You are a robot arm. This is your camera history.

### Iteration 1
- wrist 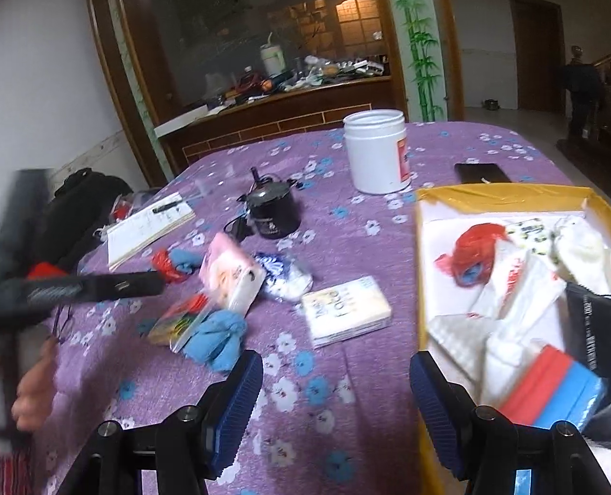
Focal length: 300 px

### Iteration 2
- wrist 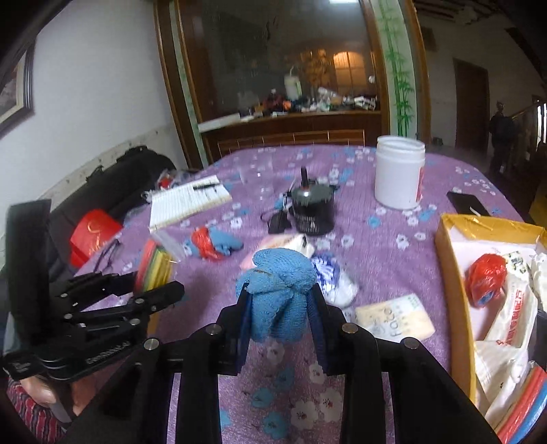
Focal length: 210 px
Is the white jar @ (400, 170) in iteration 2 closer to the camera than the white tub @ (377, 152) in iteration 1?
yep

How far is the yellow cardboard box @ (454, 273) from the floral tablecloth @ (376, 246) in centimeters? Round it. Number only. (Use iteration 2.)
11

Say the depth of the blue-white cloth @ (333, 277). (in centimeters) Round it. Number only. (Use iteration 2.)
19

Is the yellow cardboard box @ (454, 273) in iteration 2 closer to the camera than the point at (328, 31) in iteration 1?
yep

